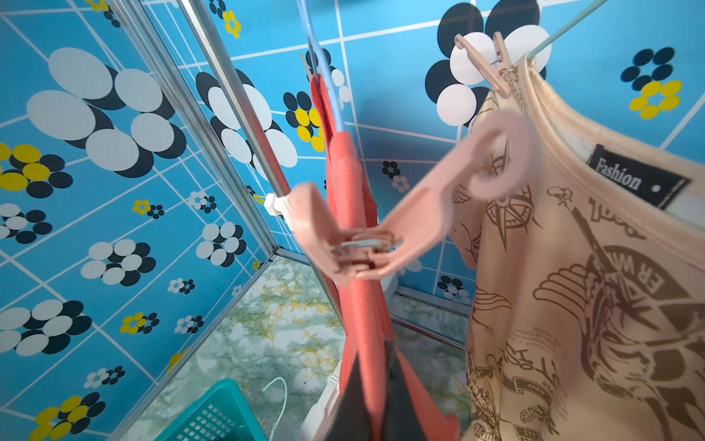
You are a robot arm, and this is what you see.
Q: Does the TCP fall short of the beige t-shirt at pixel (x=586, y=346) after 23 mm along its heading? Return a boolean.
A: True
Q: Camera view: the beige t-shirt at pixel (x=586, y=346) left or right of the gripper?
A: The answer is right.
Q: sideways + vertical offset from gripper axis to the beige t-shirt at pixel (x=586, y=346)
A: You'd move 150 mm to the right and 64 mm down.
